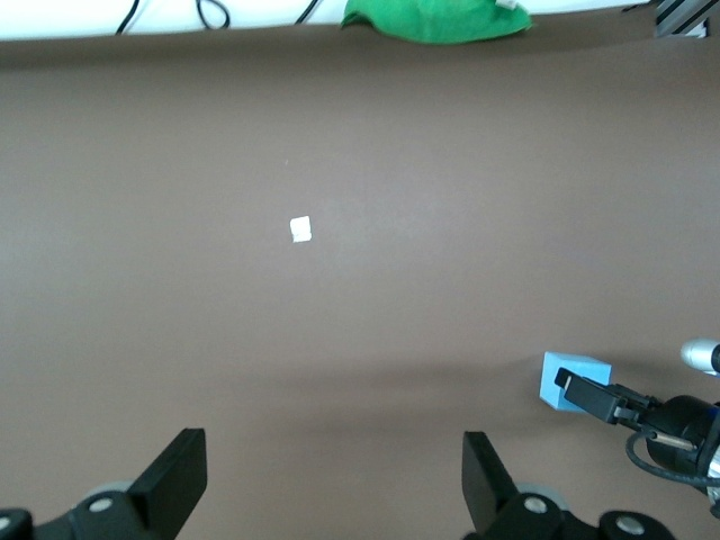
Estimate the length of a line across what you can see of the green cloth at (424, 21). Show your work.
Actual size ≈ 24.3 cm
Edges: (342, 21), (530, 21)
Size in pixels = 530 − 342 = 188 px
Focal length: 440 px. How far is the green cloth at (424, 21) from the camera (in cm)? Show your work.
Depth = focal length × actual size / size in pixels = 440 × 24.3 / 188 = 56.9 cm
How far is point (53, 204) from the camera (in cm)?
59.3
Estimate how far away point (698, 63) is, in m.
0.563
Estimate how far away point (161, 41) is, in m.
0.584
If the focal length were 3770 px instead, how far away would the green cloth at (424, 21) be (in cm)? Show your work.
Depth = focal length × actual size / size in pixels = 3770 × 24.3 / 188 = 487.3 cm
